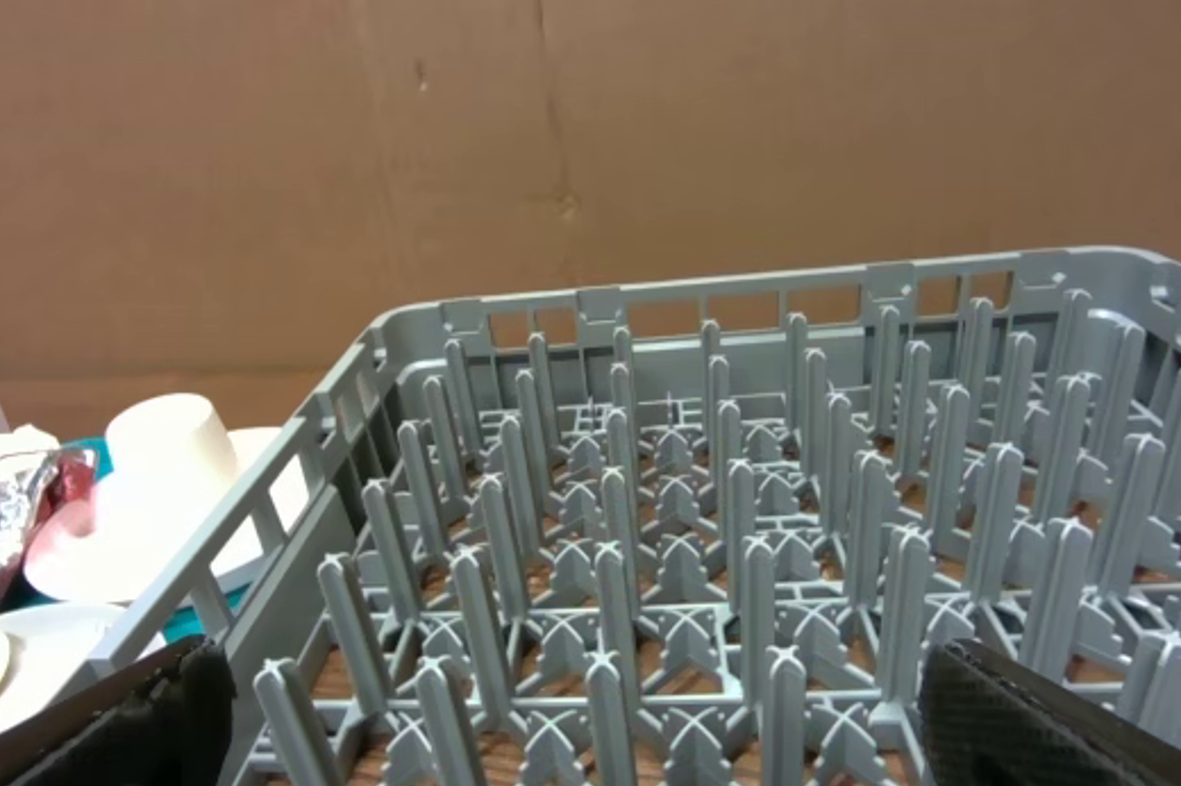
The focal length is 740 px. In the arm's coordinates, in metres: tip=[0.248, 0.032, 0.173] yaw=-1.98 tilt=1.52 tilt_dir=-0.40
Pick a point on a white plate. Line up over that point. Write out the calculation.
White plate: at (53, 632)
Where the gripper would land: below the picture
Error right in the picture: about -0.291 m
Error up in the picture: about 0.208 m
Picture right, in the arm's axes = (cos(yaw), sin(yaw)) = (cos(-1.98), sin(-1.98)) = (-0.398, -0.917)
Picture up, in the arm's axes = (-sin(yaw), cos(yaw)) = (0.917, -0.398)
Move = error right * picture right + error up * picture up = -0.291 * (-0.398, -0.917) + 0.208 * (0.917, -0.398) = (0.307, 0.184) m
Goal = tip + move = (0.248, 0.032) + (0.307, 0.184) = (0.555, 0.216) m
Distance to move = sqrt(0.307^2 + 0.184^2) = 0.358 m
Lined up before the move (within 0.02 m)? 0.358 >= 0.02, so no
